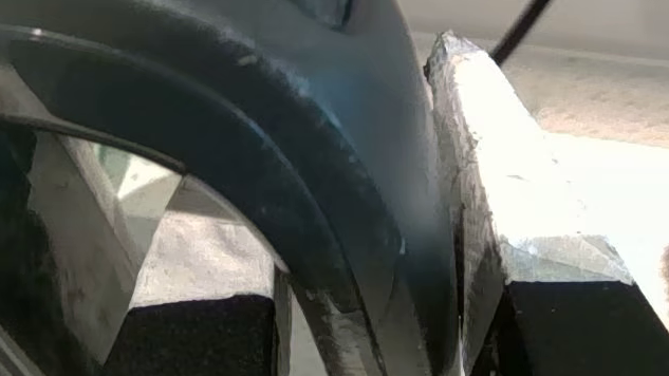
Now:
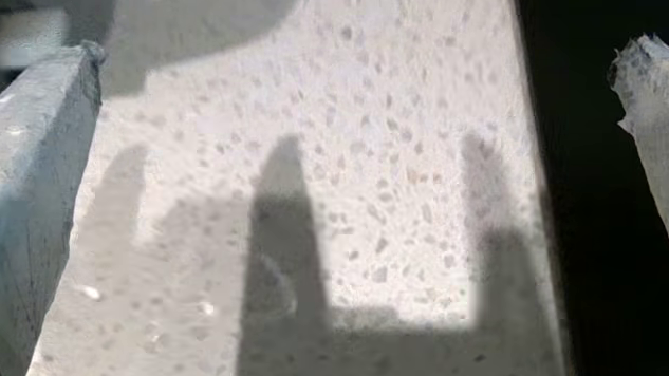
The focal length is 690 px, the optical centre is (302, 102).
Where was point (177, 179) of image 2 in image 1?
out of view
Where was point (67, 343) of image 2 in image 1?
out of view
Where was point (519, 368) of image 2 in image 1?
out of view
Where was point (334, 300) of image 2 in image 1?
out of view
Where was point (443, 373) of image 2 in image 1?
out of view
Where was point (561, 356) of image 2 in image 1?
out of view
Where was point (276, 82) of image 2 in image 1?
out of view
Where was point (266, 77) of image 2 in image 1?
out of view
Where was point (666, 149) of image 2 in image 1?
on the gripper
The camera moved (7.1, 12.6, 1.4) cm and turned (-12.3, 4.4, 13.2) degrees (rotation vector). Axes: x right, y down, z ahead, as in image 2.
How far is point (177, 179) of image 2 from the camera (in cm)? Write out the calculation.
Match in image 1: out of view, so can't triangulate
Depth ≈ 21.8 cm
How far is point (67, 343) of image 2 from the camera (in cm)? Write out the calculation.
Match in image 1: out of view, so can't triangulate
Depth ≈ 19.8 cm
